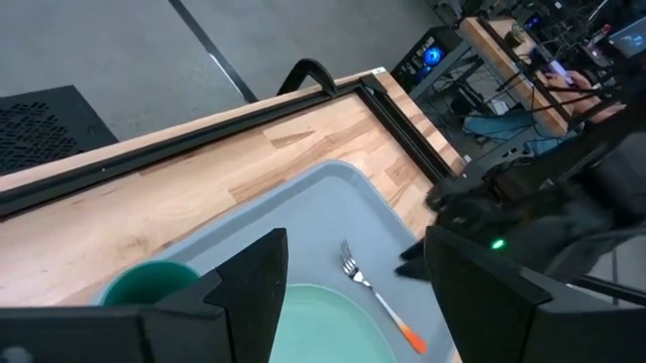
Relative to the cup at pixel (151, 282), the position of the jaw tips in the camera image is higher.
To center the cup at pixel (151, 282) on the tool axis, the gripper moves 16.0 cm left and 11.9 cm down.
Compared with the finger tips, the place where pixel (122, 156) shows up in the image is higher.
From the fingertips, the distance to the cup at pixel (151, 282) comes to 24.1 cm.
